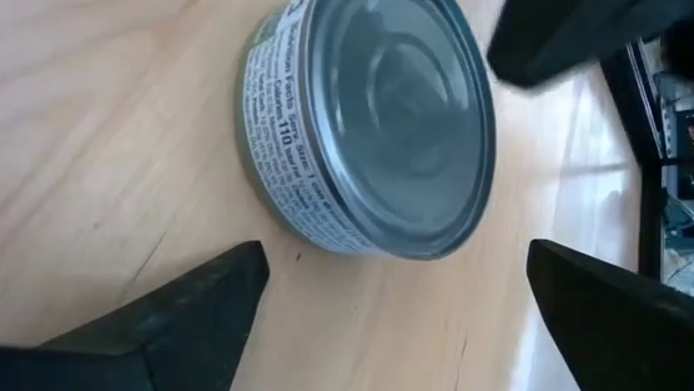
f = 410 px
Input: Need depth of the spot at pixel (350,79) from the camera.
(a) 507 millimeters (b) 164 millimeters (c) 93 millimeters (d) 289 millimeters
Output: c
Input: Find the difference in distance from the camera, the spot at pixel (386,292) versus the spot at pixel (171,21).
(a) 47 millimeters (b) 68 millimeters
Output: a
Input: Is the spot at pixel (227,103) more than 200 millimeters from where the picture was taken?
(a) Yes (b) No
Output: b
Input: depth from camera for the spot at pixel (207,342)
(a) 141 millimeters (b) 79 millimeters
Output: b
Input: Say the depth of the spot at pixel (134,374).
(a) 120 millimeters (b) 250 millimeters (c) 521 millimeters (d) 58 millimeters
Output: d
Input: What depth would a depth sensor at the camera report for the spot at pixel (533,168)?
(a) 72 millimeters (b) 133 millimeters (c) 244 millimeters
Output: c
